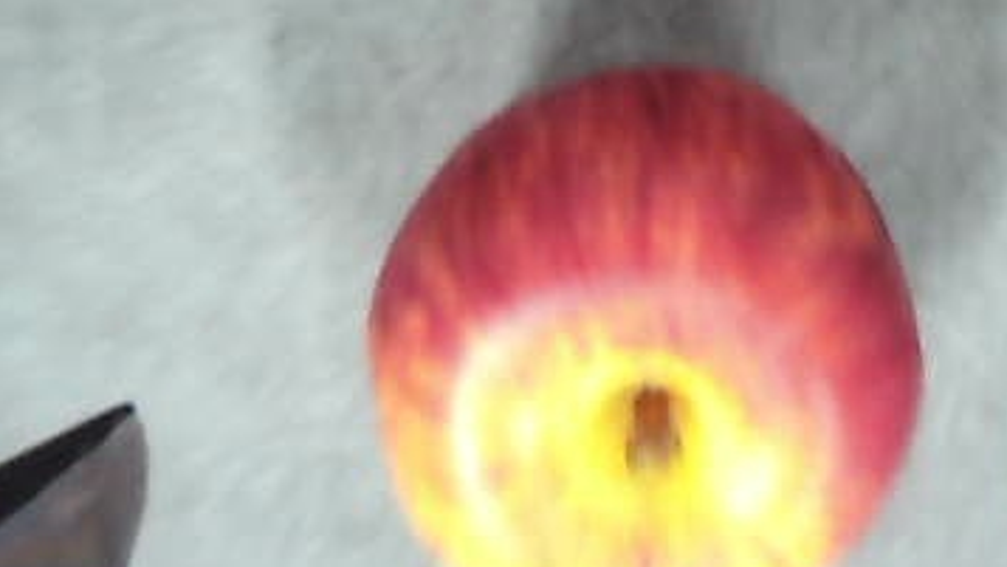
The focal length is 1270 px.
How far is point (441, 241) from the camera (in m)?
0.161
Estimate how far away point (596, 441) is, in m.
0.156
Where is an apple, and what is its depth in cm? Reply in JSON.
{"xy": [650, 359], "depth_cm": 15.1}
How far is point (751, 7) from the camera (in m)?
0.206
